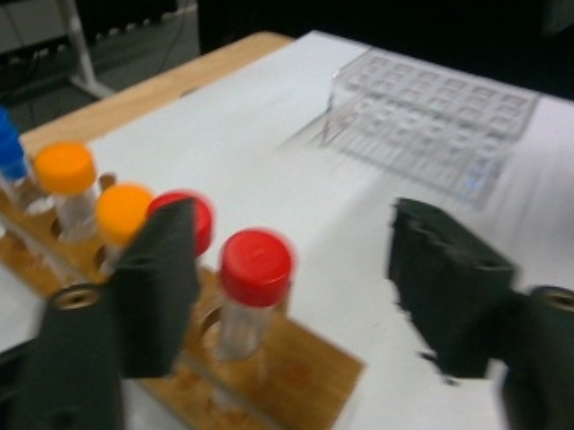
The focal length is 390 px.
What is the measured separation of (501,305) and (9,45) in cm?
184.0

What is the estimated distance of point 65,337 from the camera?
0.182 feet

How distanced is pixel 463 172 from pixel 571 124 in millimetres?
221

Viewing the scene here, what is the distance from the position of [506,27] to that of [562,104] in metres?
0.49

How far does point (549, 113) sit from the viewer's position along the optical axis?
475 millimetres

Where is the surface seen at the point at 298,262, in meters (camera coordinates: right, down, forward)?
(0.008, 0.034, 0.278)

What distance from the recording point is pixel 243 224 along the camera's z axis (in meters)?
0.30

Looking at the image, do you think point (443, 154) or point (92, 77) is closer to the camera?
point (443, 154)

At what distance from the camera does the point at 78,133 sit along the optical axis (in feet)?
1.34

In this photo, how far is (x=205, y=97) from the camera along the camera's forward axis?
0.45m

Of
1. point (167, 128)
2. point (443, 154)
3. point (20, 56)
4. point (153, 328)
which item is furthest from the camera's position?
point (20, 56)

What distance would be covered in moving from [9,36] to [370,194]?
1.66 meters

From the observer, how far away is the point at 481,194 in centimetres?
34.1

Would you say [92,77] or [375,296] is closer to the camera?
[375,296]

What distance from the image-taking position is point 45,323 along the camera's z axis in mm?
59

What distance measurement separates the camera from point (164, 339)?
0.243ft

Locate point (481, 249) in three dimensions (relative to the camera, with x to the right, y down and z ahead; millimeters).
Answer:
(36, 7, 76)
